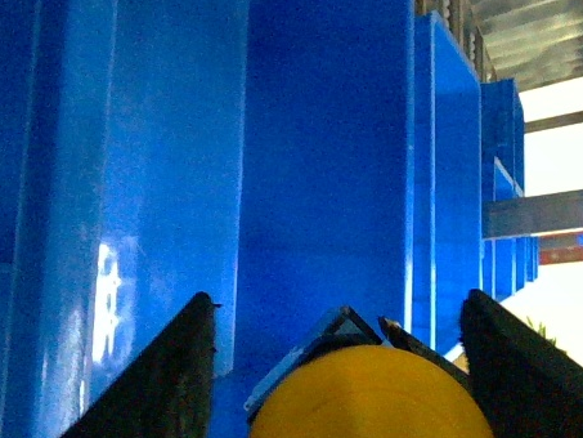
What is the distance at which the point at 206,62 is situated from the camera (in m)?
0.423

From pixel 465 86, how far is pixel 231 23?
1.607ft

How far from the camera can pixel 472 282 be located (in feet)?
2.603

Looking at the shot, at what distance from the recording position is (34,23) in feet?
0.395

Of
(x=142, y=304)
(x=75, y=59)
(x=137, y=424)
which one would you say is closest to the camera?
(x=137, y=424)

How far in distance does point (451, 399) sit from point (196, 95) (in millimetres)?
368

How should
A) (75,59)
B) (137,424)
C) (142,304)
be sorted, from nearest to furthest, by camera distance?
(137,424) < (75,59) < (142,304)

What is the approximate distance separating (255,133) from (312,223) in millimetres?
99

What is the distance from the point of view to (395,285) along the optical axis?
40.8 cm

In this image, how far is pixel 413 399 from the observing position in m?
0.079

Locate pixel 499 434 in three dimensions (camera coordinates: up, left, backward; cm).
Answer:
(-3.4, -3.3, -8.3)

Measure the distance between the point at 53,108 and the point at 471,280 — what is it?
2.502 feet

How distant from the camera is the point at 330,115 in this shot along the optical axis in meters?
0.440

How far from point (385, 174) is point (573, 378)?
352 millimetres

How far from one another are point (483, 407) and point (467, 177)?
766 millimetres

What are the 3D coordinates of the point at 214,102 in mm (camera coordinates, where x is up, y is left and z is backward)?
(99, 66, -432)

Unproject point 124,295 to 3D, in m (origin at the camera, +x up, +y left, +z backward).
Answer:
(-0.051, 0.112, -0.346)

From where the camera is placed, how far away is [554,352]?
78mm

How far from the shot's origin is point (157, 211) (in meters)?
0.374

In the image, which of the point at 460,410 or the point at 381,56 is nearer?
the point at 460,410

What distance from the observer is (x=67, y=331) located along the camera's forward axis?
11.7 cm

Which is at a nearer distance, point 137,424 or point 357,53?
point 137,424

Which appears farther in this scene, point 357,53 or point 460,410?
point 357,53
